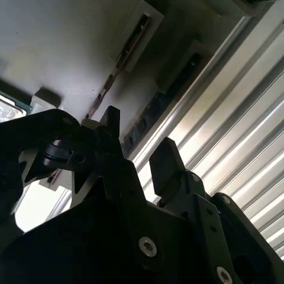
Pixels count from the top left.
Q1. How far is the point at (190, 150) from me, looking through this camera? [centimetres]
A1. 20.2 centimetres

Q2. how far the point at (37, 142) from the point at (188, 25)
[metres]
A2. 0.117 metres

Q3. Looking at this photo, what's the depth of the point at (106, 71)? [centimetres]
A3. 15.6 centimetres

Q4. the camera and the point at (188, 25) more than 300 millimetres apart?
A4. no

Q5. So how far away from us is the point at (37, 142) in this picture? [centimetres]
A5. 8.8 centimetres

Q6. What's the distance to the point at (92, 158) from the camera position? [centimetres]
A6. 10.6 centimetres

